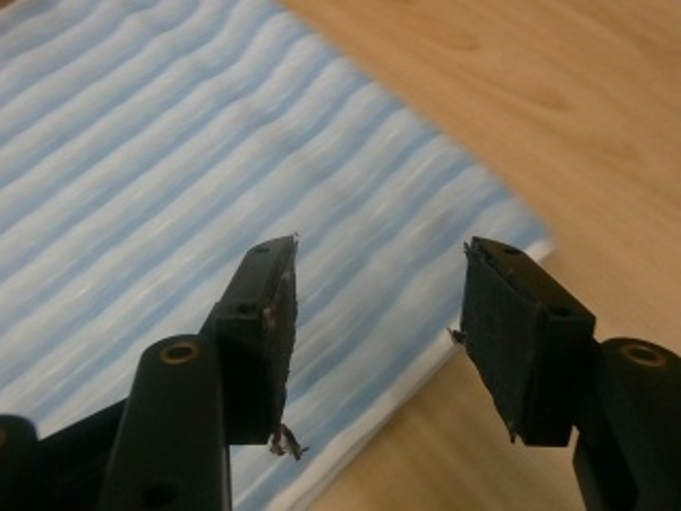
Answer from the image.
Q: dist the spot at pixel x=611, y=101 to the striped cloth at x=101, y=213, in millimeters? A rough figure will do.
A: It's about 231 millimeters.
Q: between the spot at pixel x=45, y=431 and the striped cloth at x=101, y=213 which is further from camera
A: The striped cloth at x=101, y=213 is the farther one.
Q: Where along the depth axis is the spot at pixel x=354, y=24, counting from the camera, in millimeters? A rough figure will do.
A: 228 millimeters.
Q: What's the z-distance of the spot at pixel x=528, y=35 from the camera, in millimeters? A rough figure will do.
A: The camera is 224 millimeters from the spot at pixel x=528, y=35.
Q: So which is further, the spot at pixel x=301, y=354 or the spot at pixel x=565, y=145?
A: The farther one is the spot at pixel x=565, y=145.
